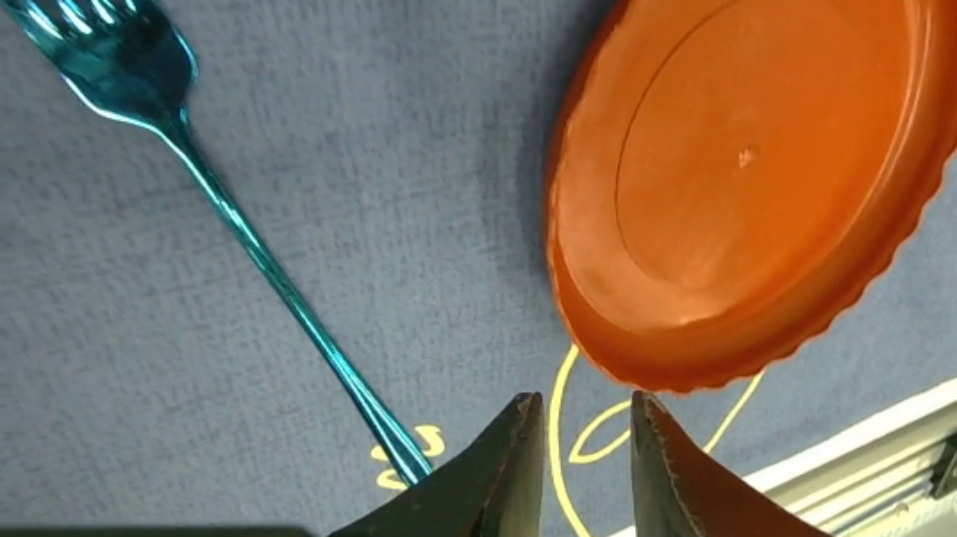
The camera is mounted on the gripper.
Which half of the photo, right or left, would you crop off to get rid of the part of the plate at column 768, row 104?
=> right
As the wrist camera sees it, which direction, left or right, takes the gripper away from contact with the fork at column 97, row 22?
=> right
